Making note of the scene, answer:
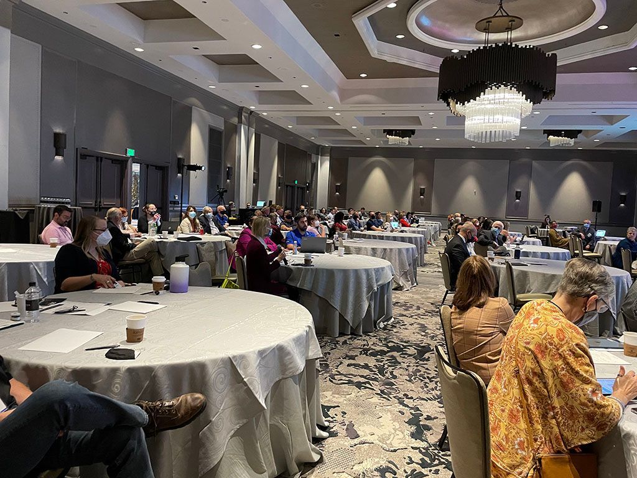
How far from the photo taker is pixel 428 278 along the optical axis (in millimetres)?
10695

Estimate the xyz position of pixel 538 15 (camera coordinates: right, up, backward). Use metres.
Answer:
(3.90, 3.95, -8.71)

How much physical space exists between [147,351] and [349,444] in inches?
63.6

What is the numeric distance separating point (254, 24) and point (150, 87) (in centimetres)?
448

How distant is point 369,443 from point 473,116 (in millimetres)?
6387

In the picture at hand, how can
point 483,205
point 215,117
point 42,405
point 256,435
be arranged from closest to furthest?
point 42,405 < point 256,435 < point 215,117 < point 483,205

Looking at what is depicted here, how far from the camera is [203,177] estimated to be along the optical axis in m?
14.2

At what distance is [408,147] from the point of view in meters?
25.8

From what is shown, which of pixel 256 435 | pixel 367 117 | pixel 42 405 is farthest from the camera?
pixel 367 117

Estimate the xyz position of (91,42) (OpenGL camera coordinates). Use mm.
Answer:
(-4382, 3783, -9477)

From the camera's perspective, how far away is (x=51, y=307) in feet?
9.45

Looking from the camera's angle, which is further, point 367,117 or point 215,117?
point 367,117

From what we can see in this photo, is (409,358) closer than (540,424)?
No

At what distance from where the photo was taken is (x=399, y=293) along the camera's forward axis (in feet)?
28.7

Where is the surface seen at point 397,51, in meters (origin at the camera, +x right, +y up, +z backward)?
(1.78, 4.22, -11.06)

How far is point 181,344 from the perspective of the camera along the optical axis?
2311 millimetres

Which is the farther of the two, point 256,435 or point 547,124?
point 547,124

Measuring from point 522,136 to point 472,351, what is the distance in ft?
63.9

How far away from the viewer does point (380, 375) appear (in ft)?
14.7

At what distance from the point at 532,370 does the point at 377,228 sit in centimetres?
1171

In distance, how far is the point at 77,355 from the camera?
2109 millimetres

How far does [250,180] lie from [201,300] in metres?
14.3

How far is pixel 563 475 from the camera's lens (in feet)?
5.76
